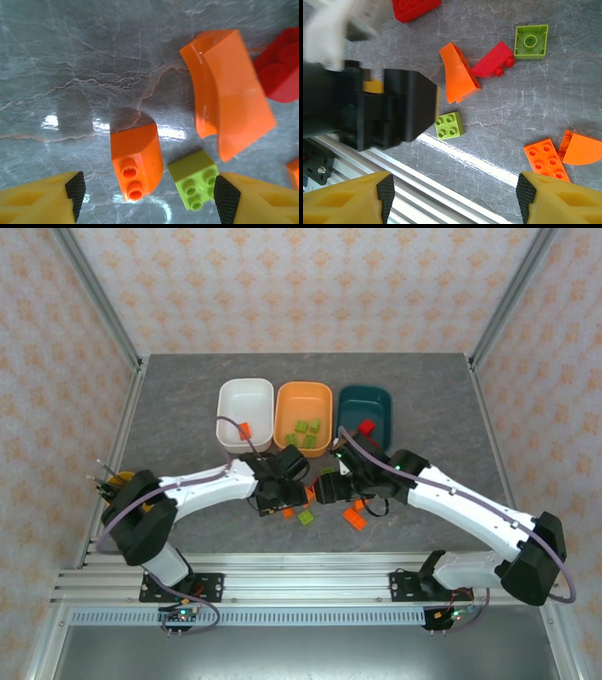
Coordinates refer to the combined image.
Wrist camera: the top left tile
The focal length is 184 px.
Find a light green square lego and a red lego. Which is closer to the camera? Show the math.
Light green square lego: pixel (194, 178), depth ~ 12.6 cm
Red lego: pixel (280, 65), depth ~ 10.4 cm
Compare the depths: 10.4 < 12.6
Answer: red lego
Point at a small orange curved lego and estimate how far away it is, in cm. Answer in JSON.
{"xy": [136, 161], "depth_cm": 9.9}
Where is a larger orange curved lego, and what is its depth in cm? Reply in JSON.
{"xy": [229, 93], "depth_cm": 9.2}
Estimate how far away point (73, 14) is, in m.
0.092
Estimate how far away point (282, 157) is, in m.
0.166
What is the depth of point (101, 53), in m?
0.102
